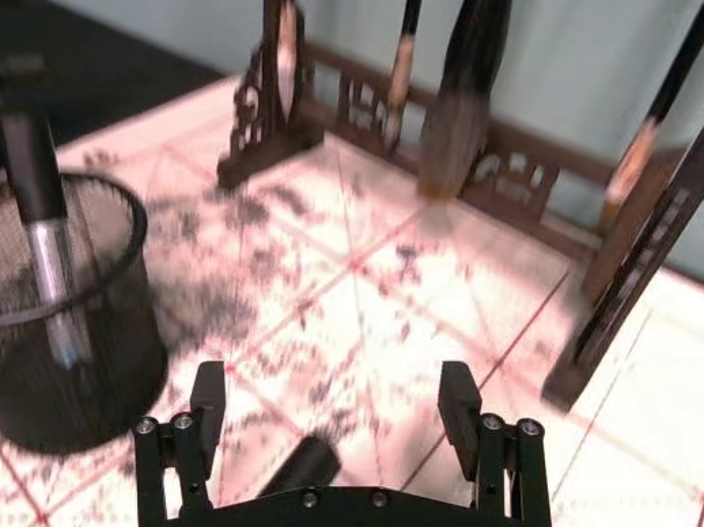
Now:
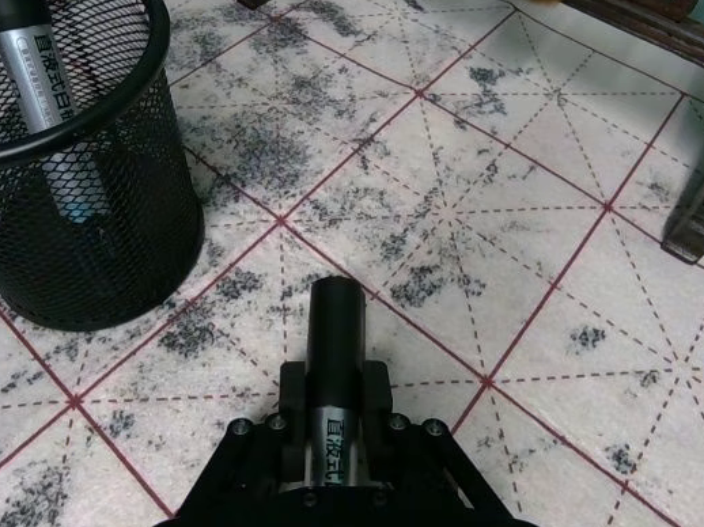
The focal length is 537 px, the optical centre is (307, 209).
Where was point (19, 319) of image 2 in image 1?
[6, 444]
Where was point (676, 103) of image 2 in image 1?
[561, 277]
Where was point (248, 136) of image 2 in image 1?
[211, 295]
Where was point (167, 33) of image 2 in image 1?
[145, 233]
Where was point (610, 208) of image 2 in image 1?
[501, 364]
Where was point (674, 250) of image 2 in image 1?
[552, 400]
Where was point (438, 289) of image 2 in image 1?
[352, 430]
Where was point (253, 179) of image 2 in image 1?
[211, 332]
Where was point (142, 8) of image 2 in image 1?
[129, 210]
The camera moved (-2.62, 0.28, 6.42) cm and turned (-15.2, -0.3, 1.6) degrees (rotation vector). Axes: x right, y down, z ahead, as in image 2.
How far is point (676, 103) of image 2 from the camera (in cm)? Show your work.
Match in image 1: (561, 277)
Lens distortion: small
Without the rotation = (561, 277) rotated by (15.2, 0.3, -1.6) degrees = (565, 126)
Disparity in x = 565 - 676 = -111 px
Pixels from centre = 565 - 307 = 258 px
Depth = (focal length * move right - pixels from centre * move ahead) / disparity = (537 * (-2.62) - 258 * 6.42) / (-111) = (-1406.94 - 1656.36) / (-111) = -3063.3 / (-111) = 27.6 cm
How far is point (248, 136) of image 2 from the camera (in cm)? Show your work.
Match in image 1: (211, 295)
Lens distortion: small
Without the rotation = (211, 295) rotated by (15.2, 0.3, -1.6) degrees = (215, 154)
Disparity in x = 215 - 248 = -33 px
Pixels from centre = 215 - 307 = -92 px
Depth = (focal length * move right - pixels from centre * move ahead) / disparity = (537 * (-2.62) - (-92) * 6.42) / (-33) = (-1406.94 - (-590.64)) / (-33) = -816.3 / (-33) = 24.7 cm
